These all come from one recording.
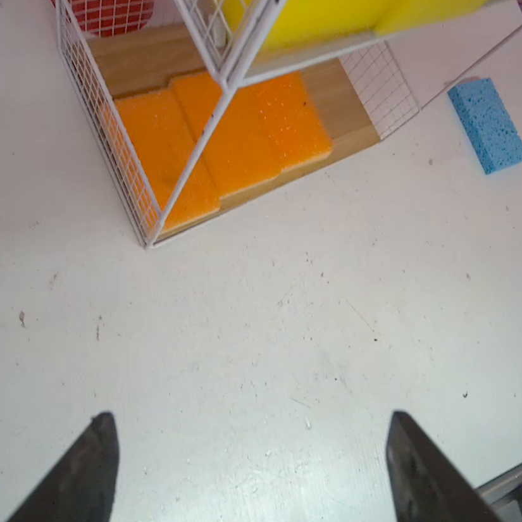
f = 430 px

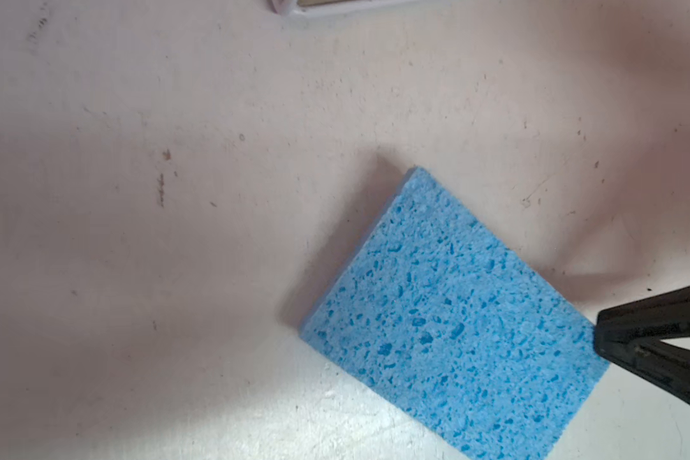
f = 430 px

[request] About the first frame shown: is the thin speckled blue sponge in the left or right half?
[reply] right
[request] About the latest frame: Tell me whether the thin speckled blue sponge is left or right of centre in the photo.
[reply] right
